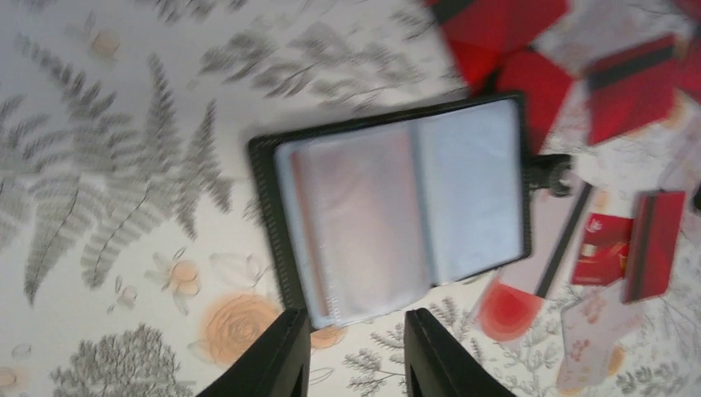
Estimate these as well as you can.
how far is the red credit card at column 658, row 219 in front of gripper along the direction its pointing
17 cm
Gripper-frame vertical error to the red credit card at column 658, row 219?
6 cm down
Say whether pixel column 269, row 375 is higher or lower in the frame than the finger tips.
lower
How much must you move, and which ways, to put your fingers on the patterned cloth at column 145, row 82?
9 cm to the left; 5 cm up; 8 cm forward
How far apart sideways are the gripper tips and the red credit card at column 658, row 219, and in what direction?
23 cm to the right
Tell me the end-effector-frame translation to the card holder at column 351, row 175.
0 cm to the left; 1 cm up; 9 cm forward
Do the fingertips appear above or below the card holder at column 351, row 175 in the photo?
below
